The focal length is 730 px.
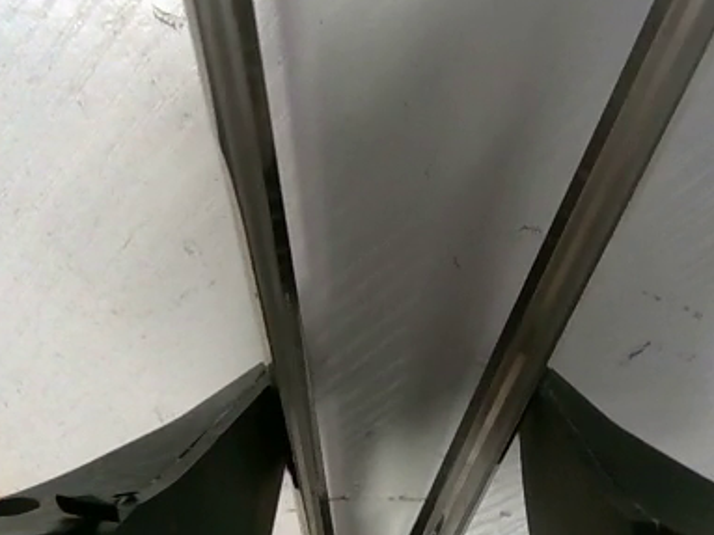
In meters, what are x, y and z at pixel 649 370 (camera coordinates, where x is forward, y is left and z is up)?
(0.143, -0.060, -0.021)

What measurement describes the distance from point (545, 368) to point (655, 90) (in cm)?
5.8

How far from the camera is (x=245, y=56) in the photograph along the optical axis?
0.114 metres

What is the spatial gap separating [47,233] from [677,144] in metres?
0.110

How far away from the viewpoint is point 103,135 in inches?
4.88

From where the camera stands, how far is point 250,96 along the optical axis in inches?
4.63

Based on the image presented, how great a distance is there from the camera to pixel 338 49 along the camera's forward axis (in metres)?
0.112

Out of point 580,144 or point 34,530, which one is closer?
point 34,530

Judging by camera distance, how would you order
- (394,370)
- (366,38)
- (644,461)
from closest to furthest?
(644,461), (366,38), (394,370)

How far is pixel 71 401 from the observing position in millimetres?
161

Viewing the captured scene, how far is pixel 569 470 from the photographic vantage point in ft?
0.308

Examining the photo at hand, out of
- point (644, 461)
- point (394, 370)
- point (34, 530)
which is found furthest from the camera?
point (394, 370)

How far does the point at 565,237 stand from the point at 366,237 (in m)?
0.035

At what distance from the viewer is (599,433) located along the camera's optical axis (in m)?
0.100

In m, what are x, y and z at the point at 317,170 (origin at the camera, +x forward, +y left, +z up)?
(0.124, 0.006, 0.016)

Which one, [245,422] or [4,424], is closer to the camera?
[245,422]

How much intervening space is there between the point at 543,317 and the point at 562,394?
0.020 metres

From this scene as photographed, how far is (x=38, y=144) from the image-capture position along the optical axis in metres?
0.126

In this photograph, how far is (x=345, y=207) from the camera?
12.8 cm

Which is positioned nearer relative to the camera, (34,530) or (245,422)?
(34,530)

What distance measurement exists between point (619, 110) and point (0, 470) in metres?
0.156

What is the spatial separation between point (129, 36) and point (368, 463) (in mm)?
101

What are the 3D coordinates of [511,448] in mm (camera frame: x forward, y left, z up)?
(160, -35, -41)
